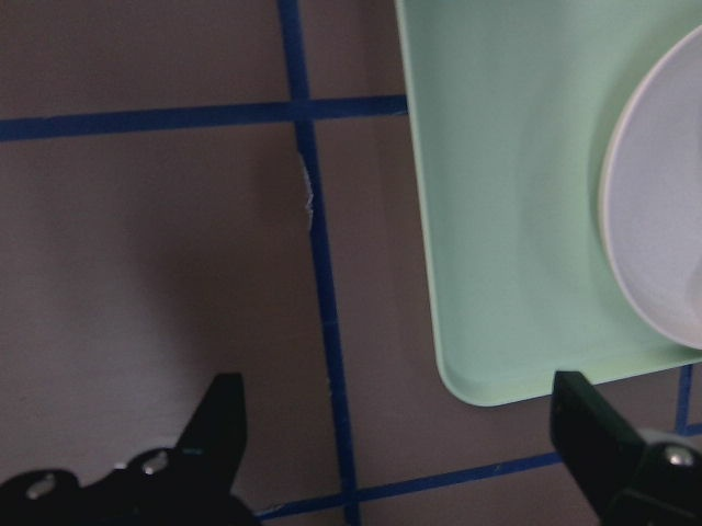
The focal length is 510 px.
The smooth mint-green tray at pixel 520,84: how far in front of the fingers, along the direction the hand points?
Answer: approximately 141 mm
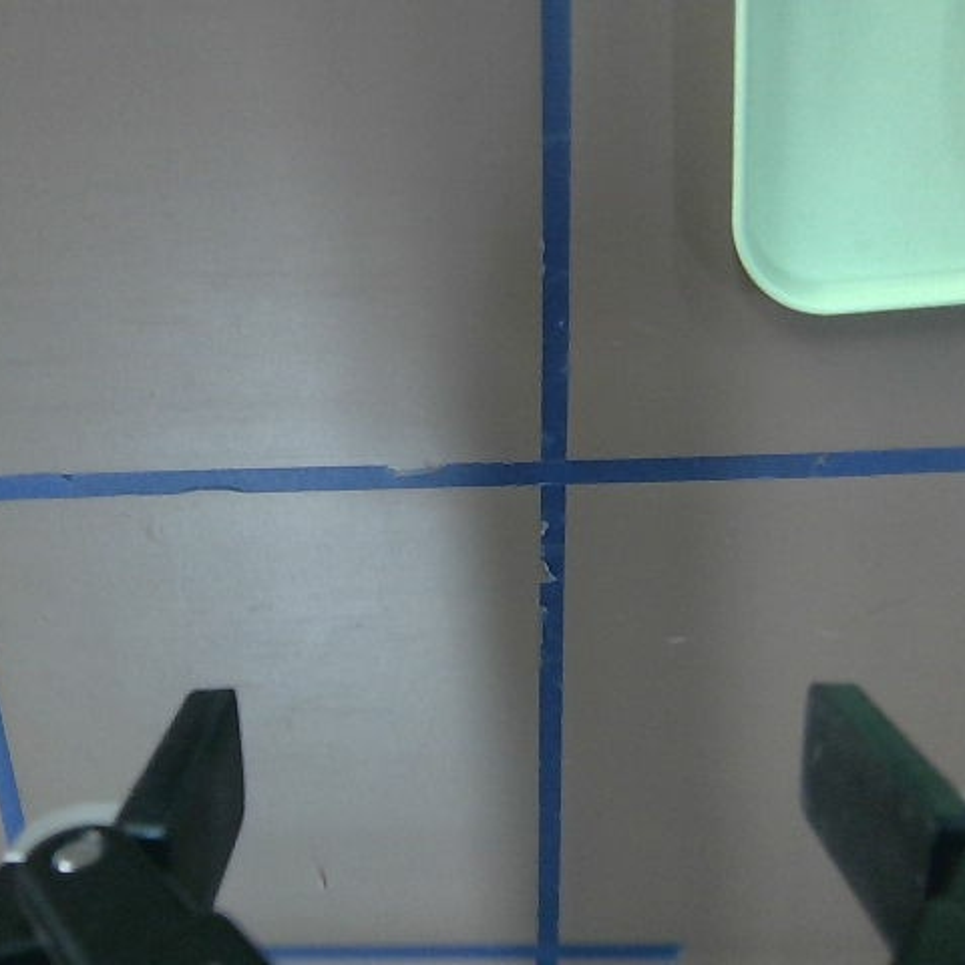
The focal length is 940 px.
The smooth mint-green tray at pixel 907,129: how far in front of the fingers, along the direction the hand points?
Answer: approximately 189 mm
